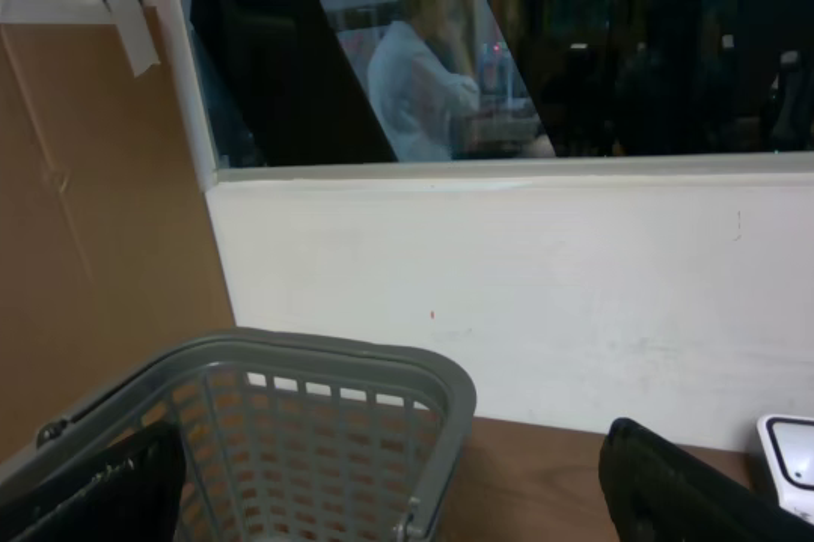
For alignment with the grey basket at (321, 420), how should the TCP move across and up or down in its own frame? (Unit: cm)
Shift 6.2 centimetres to the left and 24.3 centimetres down.
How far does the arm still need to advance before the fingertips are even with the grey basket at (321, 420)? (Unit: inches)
Still 10.5 inches.
